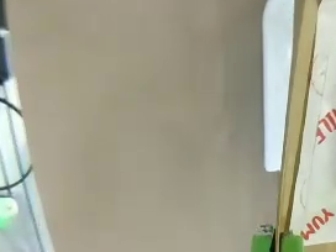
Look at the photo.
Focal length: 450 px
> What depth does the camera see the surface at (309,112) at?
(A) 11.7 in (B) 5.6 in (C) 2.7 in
B
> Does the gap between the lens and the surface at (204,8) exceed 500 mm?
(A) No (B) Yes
A
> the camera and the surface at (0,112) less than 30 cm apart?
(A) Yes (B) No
B
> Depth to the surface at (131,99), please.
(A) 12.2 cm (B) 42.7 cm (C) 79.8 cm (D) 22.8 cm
B
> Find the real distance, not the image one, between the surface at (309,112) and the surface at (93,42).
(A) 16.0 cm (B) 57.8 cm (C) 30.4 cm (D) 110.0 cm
C
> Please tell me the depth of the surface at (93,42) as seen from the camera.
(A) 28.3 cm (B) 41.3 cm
B
